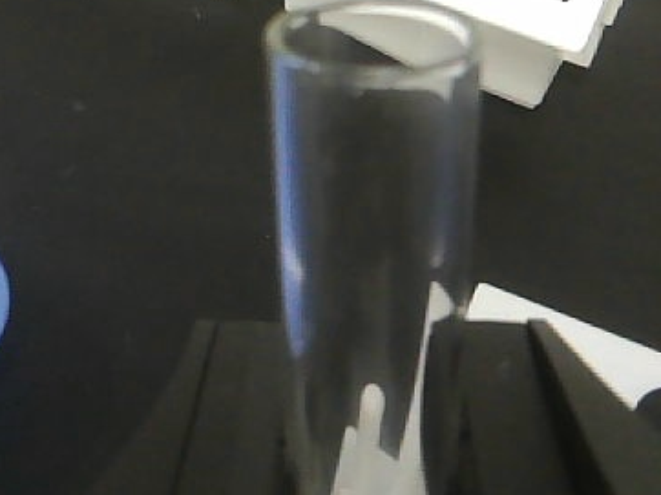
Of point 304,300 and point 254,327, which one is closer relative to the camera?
point 304,300

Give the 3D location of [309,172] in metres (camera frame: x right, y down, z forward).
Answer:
(-0.002, -0.007, 0.088)

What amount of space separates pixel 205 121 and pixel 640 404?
23.3cm

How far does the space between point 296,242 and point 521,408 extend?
3.2 centimetres

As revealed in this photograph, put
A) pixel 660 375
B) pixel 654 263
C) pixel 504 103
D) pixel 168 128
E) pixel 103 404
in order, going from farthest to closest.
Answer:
pixel 504 103 > pixel 168 128 > pixel 654 263 > pixel 103 404 > pixel 660 375

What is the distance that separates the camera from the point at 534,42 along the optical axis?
0.368 metres

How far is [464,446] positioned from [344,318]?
0.061 ft

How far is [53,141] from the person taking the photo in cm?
36.4

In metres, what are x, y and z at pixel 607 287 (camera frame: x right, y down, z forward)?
(0.104, 0.015, 0.341)

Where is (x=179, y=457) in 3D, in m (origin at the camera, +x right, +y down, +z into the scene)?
(-0.015, 0.020, 0.092)

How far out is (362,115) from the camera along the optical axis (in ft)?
0.273

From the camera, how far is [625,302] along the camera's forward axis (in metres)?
0.338

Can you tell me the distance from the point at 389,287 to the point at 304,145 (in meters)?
0.018

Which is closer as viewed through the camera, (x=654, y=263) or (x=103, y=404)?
(x=103, y=404)

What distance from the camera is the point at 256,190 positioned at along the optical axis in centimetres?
35.6

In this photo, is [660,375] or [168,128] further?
[168,128]

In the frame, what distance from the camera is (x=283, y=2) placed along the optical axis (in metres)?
0.437

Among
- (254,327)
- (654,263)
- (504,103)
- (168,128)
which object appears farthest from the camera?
(504,103)

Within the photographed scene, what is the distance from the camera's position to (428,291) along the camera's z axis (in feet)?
0.318

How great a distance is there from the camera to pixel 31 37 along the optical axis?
15.97 inches

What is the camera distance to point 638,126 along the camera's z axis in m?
0.401

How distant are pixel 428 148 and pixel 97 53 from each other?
345mm
